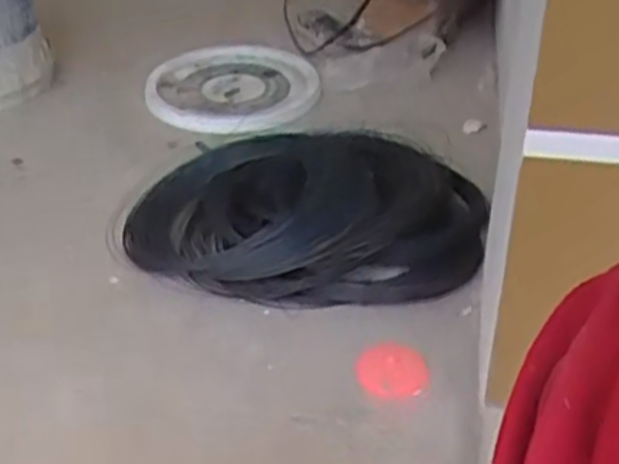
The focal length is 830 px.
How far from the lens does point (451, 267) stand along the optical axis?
1036mm

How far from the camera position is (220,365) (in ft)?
2.892

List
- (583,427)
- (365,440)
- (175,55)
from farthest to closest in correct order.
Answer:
(175,55) > (365,440) > (583,427)

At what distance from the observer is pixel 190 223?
1.088 meters

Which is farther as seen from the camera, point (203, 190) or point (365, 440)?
point (203, 190)

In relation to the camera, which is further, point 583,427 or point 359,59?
point 359,59

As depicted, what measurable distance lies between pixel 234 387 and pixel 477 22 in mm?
1187

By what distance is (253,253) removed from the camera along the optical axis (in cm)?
93.1

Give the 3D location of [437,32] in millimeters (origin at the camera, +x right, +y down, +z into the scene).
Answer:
(259, -404, 1666)

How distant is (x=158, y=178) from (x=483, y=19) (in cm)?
94.5

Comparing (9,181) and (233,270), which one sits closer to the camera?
(233,270)

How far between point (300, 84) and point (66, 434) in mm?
777

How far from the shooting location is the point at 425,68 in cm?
163.5

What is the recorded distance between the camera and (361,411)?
846 millimetres

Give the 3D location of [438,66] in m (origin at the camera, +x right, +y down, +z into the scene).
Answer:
(0.263, -0.336, 1.675)

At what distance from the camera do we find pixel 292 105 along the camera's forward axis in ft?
4.572

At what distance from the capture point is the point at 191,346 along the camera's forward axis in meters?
0.895

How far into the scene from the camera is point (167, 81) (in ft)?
4.741

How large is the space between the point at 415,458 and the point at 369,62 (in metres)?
0.818

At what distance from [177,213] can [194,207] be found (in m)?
0.037

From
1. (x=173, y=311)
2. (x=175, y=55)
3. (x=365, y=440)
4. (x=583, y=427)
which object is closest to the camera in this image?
(x=583, y=427)

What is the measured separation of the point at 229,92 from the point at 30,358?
73.8 cm

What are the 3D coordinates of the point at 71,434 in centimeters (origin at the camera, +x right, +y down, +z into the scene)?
(-23.0, 19.5, 79.8)
